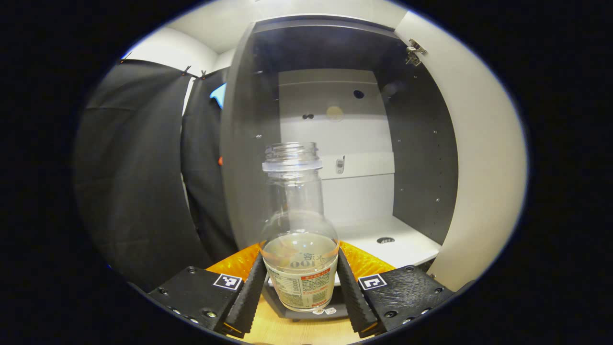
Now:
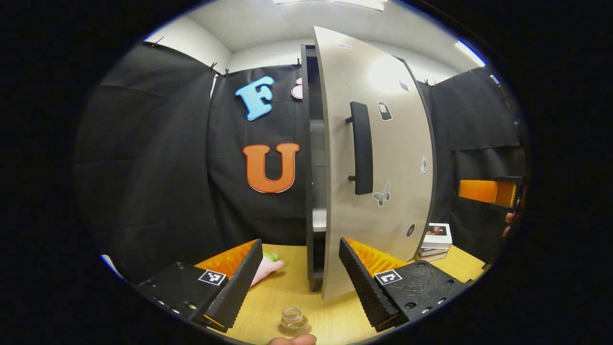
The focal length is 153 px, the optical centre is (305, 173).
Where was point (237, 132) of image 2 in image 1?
[213, 140]
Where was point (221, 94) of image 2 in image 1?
[197, 98]
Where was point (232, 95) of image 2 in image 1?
[207, 98]
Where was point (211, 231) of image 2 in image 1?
[198, 246]
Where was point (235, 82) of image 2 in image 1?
[211, 84]
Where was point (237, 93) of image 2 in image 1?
[212, 95]
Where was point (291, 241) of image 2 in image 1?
hidden
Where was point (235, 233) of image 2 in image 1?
[221, 247]
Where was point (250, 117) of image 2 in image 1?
hidden
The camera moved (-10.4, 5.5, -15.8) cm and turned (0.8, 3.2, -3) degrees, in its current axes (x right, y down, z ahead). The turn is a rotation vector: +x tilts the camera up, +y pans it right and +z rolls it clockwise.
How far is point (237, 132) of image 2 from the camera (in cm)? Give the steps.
Match in image 1: (213, 140)
Lens distortion: too large to triangulate
Estimated depth ≈ 77.4 cm
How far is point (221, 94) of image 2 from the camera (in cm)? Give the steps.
Match in image 1: (197, 98)
Lens distortion: too large to triangulate
Estimated depth ≈ 76.1 cm
